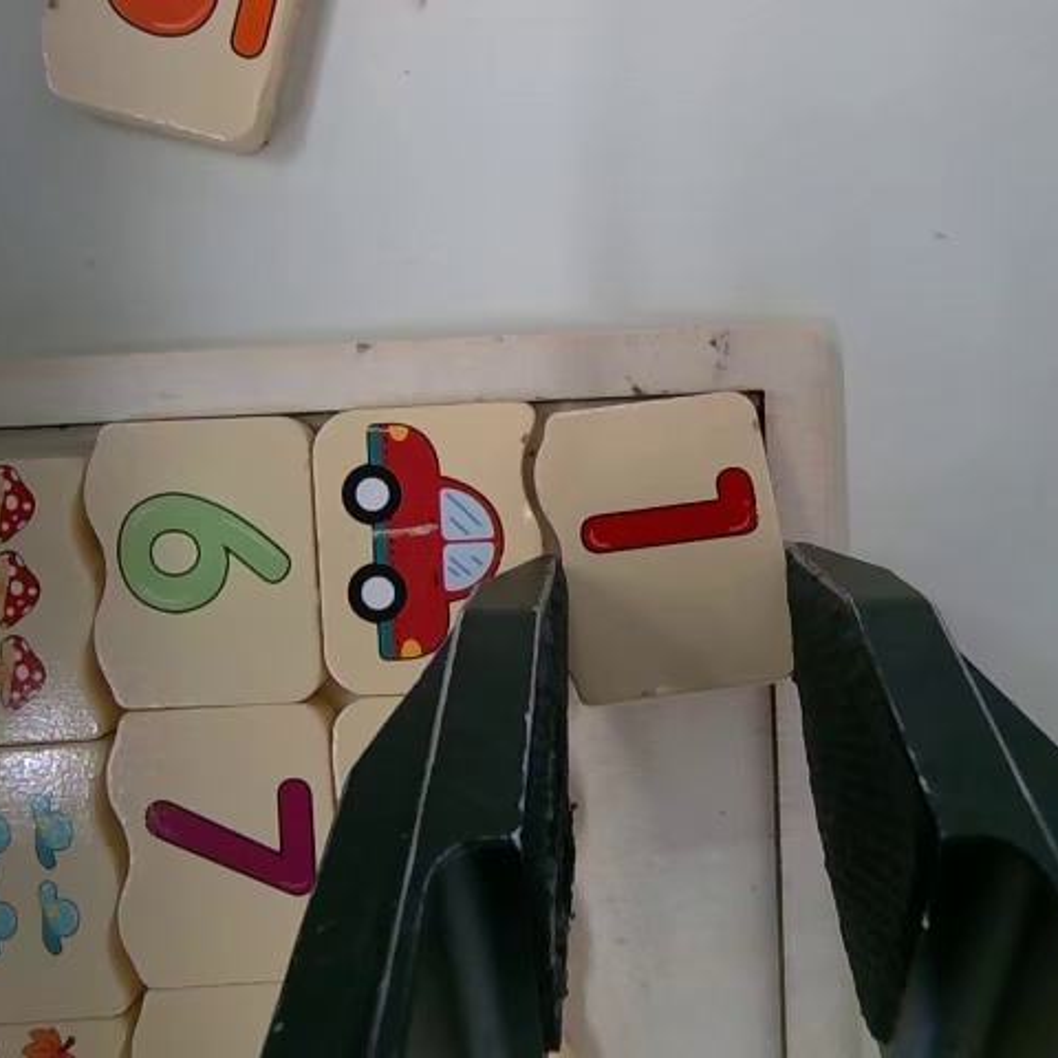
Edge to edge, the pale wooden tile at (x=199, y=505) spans 26 mm.
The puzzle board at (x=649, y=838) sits 114 mm from the camera.
